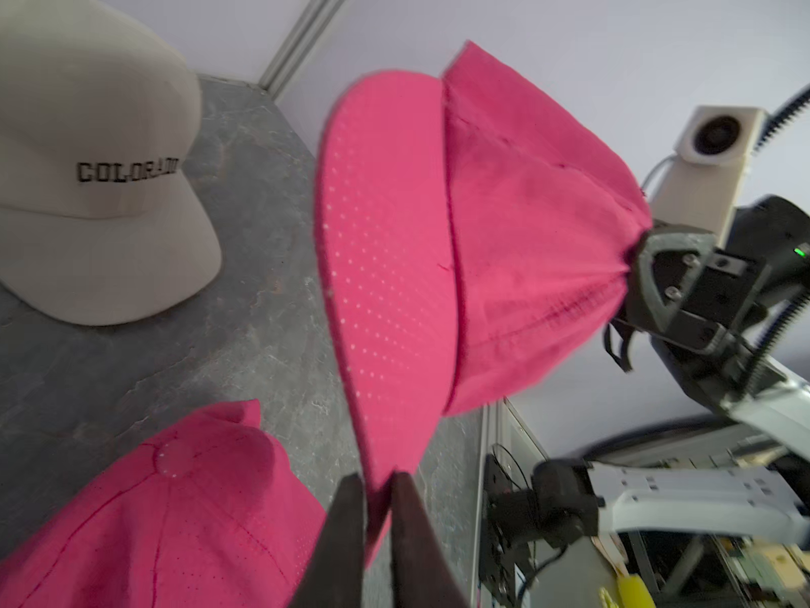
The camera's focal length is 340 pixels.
remaining end effector advance to the brim @ <92, 271>? (in centimetres) A rough figure will do. Reply in plain English.
The axial distance from the jaws to the brim @ <92, 271> is 17 centimeters.

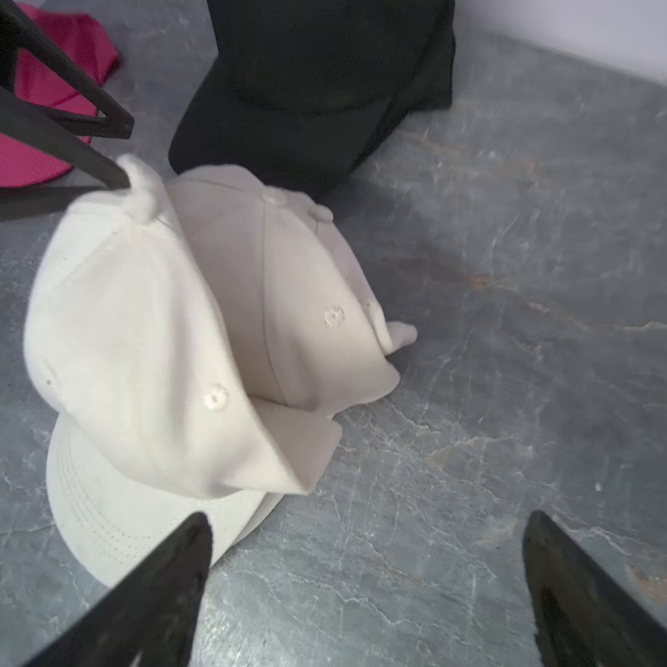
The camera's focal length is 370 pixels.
remaining end effector advance to the brim @ <299, 151>? (in centimetres) A rough figure will do. Reply in plain English.
The axial distance from the jaws to the brim @ <299, 151> is 24 centimeters.

